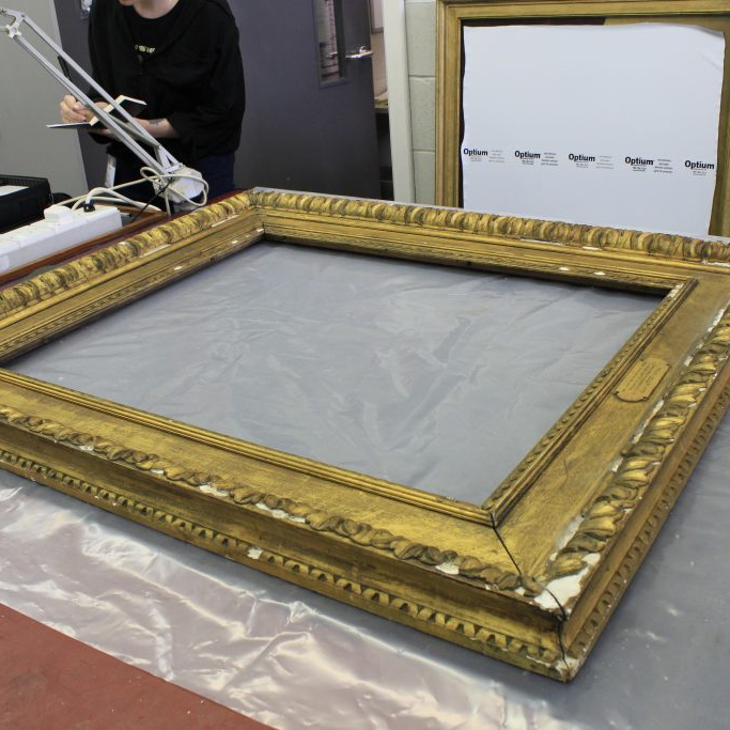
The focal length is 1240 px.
The white protective sheet at 593,124 has a width of 2.0 feet.
